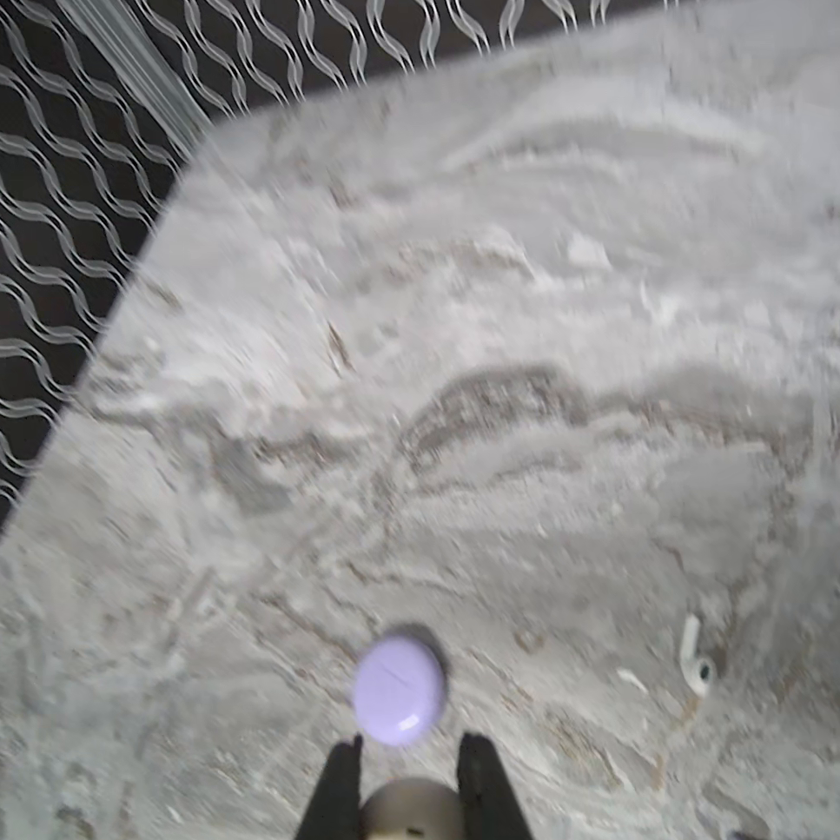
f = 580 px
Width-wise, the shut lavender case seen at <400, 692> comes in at 4.7 cm.
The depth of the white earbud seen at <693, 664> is 26.2 cm.
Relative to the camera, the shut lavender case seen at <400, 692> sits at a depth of 29.2 cm.
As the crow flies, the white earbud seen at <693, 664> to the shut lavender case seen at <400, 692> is 13.8 cm.
